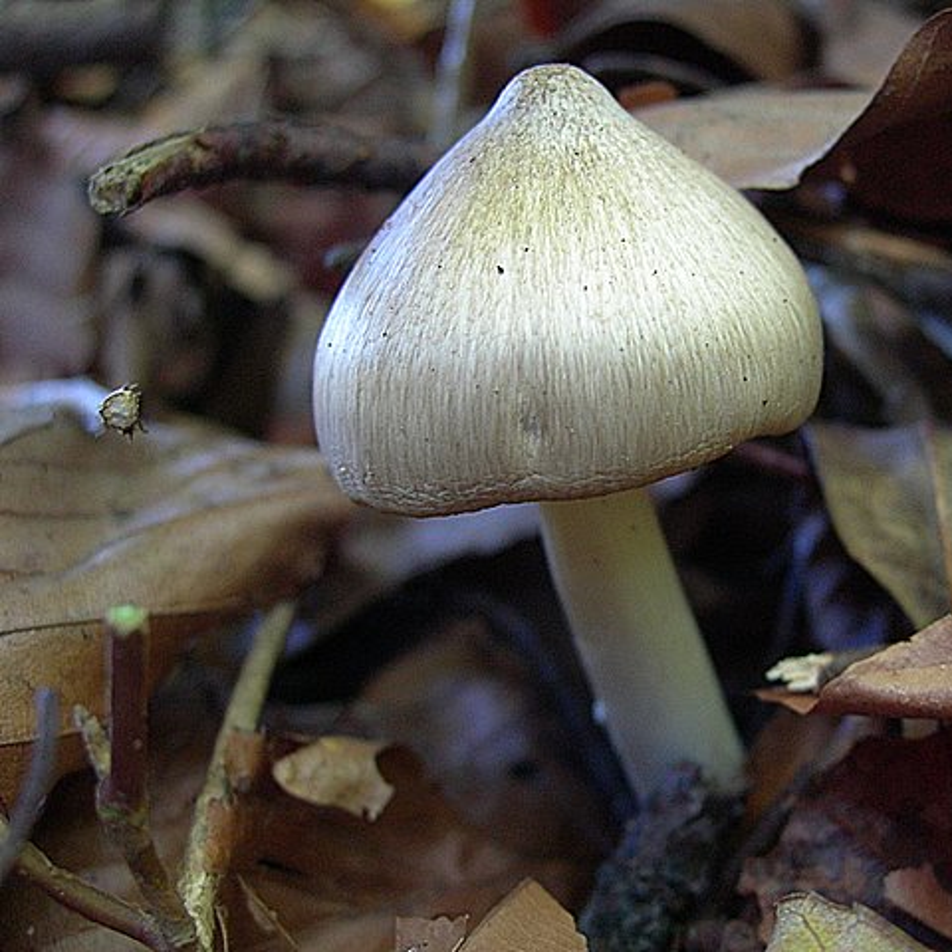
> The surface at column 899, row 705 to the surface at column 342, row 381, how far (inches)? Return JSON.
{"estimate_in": 2.2}
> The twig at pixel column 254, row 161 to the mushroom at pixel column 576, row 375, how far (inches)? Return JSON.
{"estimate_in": 2.1}
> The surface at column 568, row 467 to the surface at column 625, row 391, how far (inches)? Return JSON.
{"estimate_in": 0.3}
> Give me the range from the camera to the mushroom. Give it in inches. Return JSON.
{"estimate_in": 6.0}
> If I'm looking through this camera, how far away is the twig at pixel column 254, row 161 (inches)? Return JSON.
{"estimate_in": 7.4}
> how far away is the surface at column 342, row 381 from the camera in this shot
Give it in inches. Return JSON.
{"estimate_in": 6.4}
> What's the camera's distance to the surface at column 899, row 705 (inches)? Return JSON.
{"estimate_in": 6.1}
